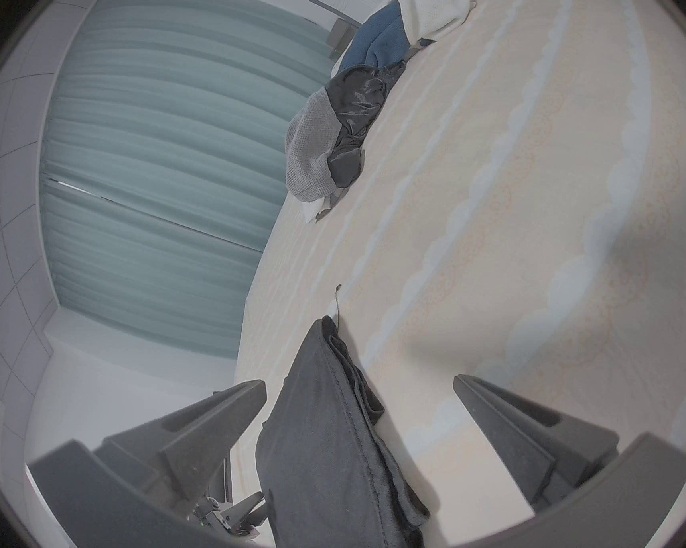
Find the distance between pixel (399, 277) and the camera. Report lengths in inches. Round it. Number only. 6
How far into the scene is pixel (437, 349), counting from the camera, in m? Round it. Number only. 0.11
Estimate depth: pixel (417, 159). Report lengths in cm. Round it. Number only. 17
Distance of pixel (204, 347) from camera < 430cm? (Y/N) Y
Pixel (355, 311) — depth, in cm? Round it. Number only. 19
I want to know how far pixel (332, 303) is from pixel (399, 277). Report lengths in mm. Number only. 104
